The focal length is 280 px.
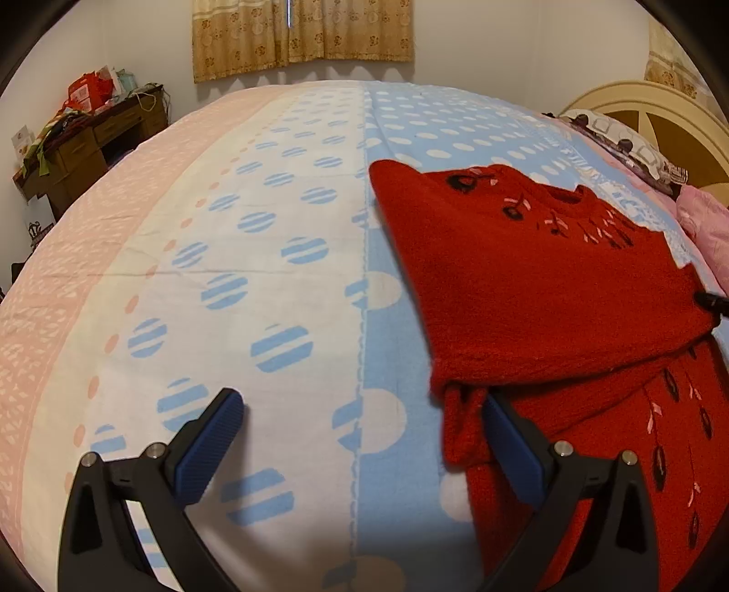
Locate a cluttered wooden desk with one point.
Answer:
[86, 136]

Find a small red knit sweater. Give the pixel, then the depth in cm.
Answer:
(538, 291), 12.3 cm

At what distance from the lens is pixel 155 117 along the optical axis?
3.899 feet

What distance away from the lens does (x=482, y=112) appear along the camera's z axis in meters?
0.51

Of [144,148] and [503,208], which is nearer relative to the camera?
[503,208]

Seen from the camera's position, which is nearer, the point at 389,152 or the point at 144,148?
the point at 389,152

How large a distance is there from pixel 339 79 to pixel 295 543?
210.8 centimetres

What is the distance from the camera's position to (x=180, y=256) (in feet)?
0.56

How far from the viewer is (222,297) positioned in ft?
0.49

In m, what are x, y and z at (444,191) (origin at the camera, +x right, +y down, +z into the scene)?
(0.072, -0.097, 0.206)

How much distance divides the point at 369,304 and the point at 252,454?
93 mm

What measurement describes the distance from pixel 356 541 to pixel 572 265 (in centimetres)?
19.5

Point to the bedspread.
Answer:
[227,273]

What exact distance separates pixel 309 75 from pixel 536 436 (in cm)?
210.1

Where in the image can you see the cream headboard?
[660,119]

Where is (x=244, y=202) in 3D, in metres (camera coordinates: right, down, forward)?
(-0.097, -0.094, 0.214)

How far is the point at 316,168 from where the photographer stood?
252 millimetres

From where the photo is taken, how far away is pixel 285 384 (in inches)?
4.61

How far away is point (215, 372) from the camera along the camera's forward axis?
0.12 m

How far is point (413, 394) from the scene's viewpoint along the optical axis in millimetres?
114

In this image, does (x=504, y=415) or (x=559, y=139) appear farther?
(x=559, y=139)
